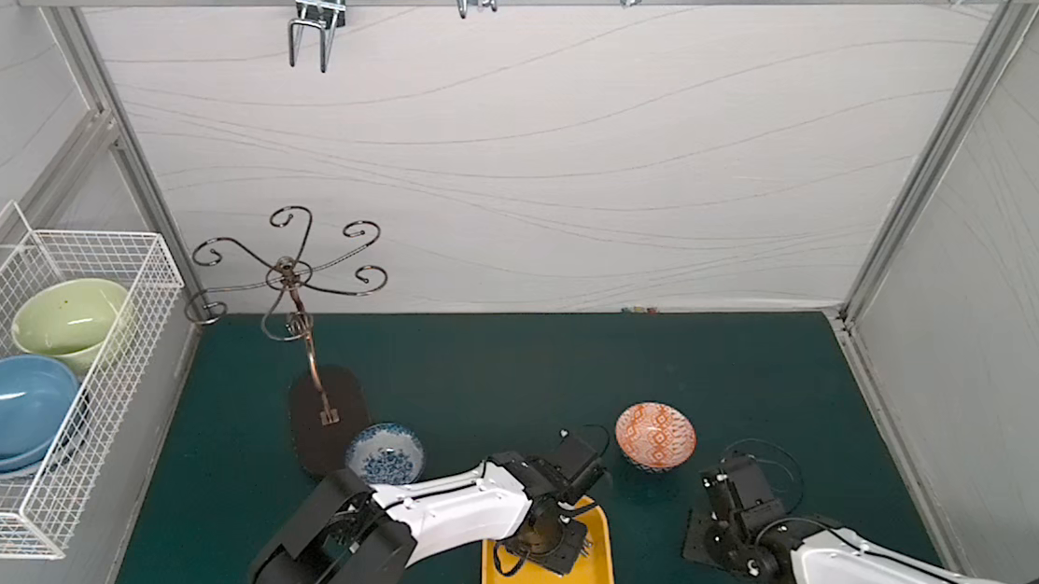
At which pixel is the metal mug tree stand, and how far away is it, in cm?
(291, 277), 83.9 cm
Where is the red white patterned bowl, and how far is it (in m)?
(655, 435), 1.059 m
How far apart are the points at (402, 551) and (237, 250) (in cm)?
53.0
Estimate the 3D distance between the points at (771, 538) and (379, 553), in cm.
39.4
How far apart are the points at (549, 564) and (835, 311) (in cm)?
80.7
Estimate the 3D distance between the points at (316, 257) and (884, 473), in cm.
89.5
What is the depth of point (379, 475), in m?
1.01
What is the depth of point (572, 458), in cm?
76.5
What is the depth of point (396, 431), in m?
1.01
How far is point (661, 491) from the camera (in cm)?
100.2
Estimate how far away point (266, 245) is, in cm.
87.1
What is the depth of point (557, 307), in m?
1.26
